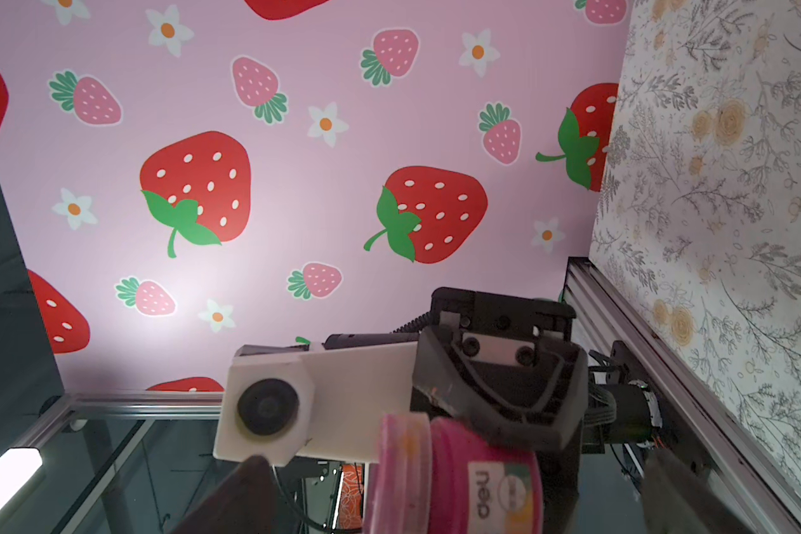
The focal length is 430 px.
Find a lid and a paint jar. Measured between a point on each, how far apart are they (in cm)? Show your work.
Lid: at (400, 493), depth ≈ 8.8 cm
Paint jar: at (455, 493), depth ≈ 9.0 cm
Difference across the image ≈ 1.1 cm
Depth difference = 9.0 − 8.8 = 0.2 cm
Distance = √(difference across the image² + depth difference²) = √(1.1² + 0.2²) = 1.1 cm
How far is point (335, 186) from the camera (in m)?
0.701
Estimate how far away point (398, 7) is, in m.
0.618
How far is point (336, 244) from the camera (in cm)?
73.7
